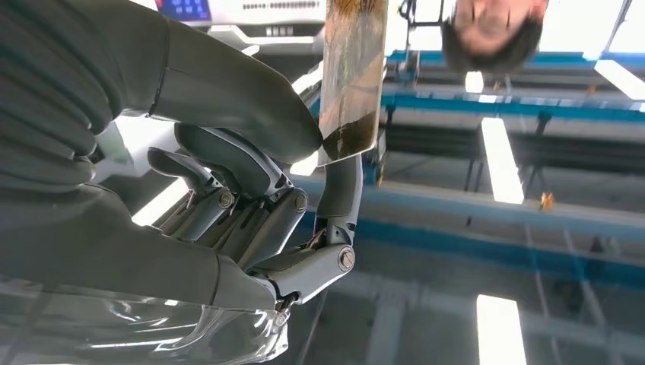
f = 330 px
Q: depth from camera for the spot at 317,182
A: Its depth is about 8.9 feet.
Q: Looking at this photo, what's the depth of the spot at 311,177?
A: Depth: 9.1 feet.
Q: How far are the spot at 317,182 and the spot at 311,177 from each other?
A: They're about 0.3 feet apart.
